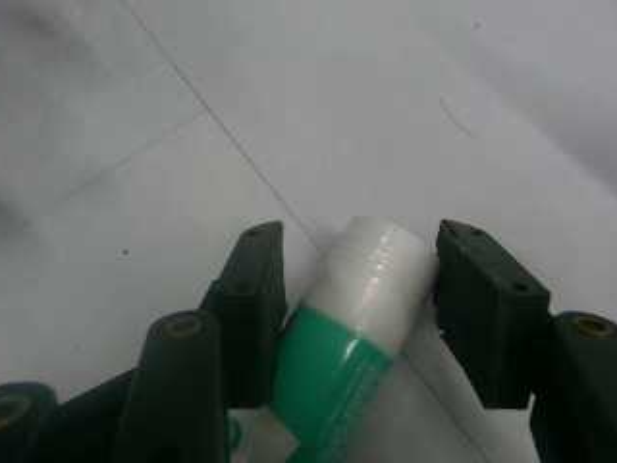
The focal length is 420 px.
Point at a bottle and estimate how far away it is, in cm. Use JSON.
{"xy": [353, 319], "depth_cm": 8.4}
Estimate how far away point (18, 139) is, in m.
0.130
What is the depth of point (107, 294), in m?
0.113
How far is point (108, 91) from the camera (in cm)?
13.5
